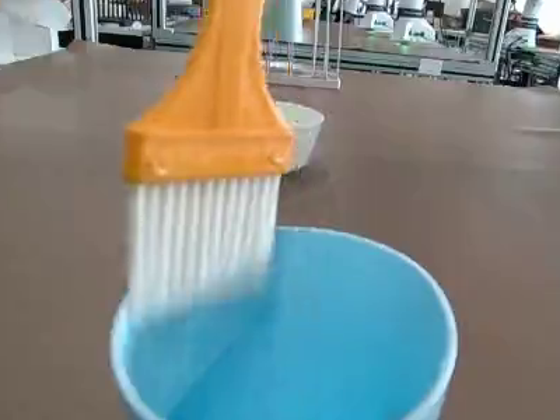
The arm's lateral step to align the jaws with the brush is 1.4 cm to the left.
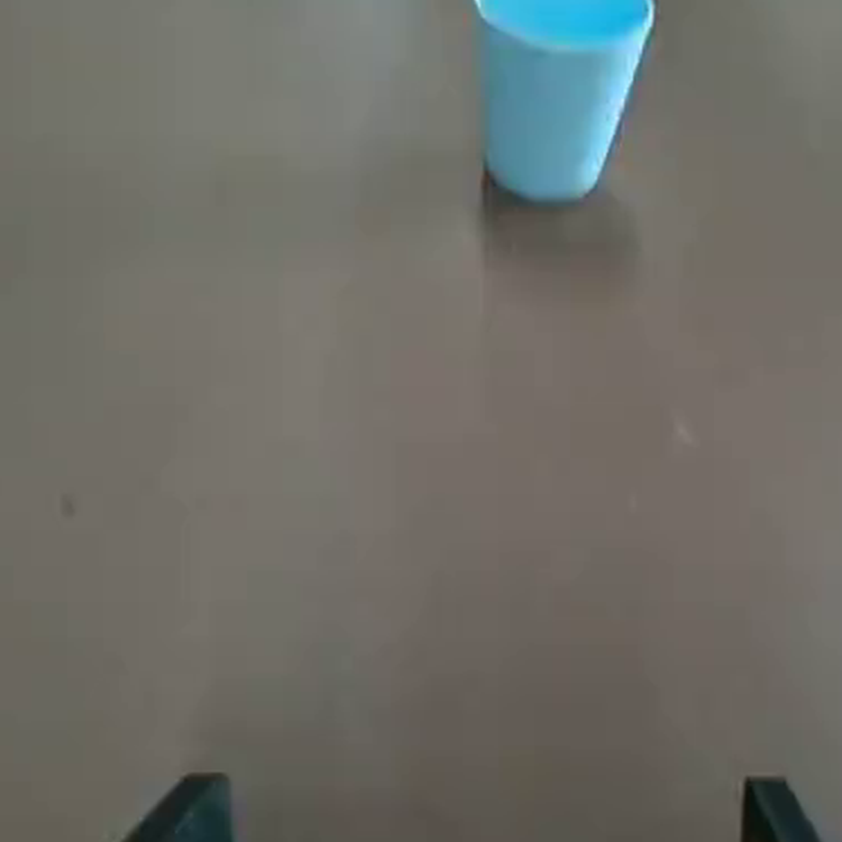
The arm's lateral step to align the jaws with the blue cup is 1.7 cm to the right.
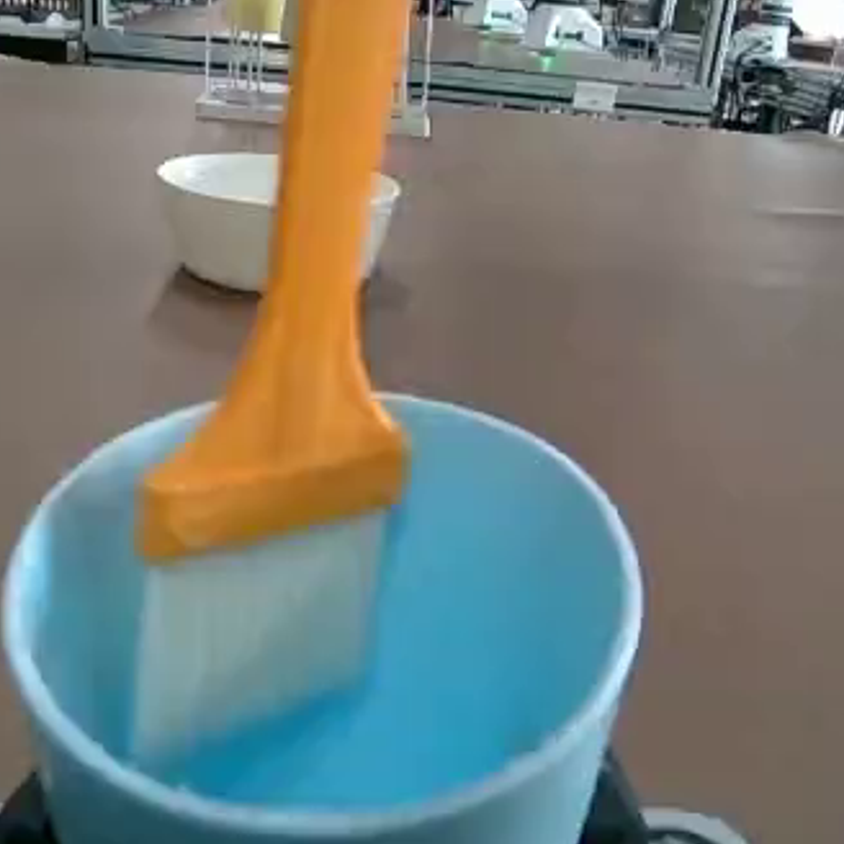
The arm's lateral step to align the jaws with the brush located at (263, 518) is 0.6 cm to the left.
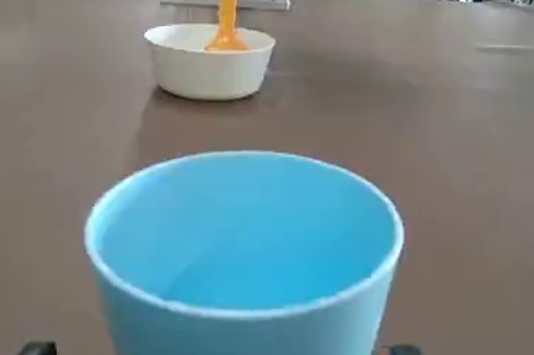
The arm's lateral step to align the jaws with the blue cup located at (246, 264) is 0.5 cm to the right.
